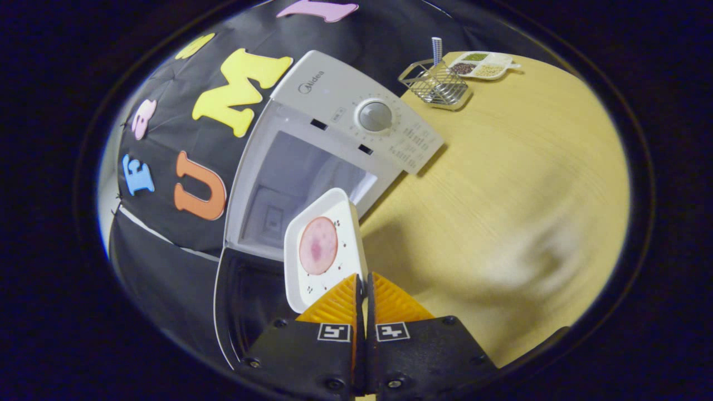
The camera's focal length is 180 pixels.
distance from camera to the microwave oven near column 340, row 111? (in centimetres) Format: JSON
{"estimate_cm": 17.7}
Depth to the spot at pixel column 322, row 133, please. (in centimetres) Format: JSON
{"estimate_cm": 22.7}
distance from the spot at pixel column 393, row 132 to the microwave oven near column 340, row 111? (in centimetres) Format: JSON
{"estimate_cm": 7.9}
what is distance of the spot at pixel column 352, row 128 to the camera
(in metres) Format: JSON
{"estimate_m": 0.198}
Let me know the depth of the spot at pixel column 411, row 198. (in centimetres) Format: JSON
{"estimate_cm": 28.5}
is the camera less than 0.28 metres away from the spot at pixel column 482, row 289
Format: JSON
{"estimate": true}
